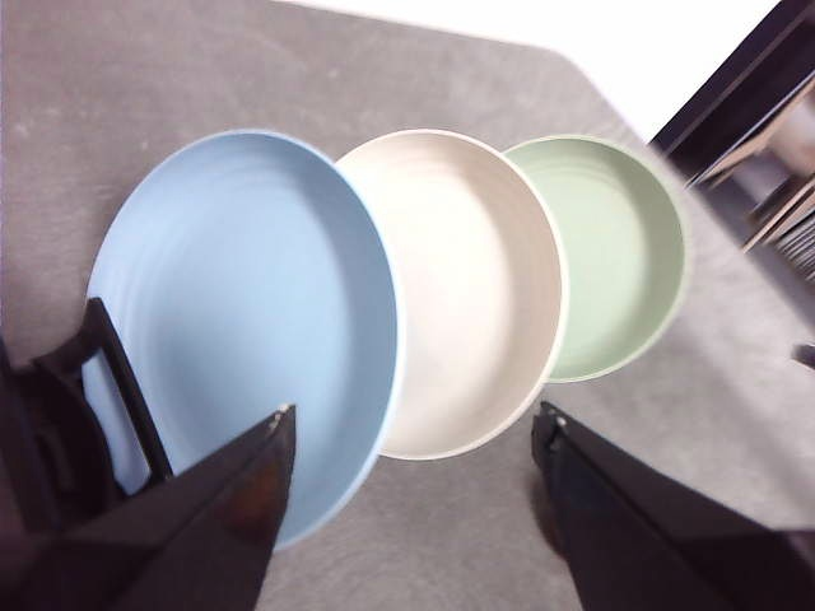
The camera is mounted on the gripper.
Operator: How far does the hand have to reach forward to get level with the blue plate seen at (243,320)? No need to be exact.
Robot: Approx. 169 millimetres.
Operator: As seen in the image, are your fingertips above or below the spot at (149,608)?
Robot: Above.
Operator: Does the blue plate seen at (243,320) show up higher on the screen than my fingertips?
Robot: Yes.
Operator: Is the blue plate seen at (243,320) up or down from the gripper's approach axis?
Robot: Down.
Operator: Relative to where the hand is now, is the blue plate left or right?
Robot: Left.
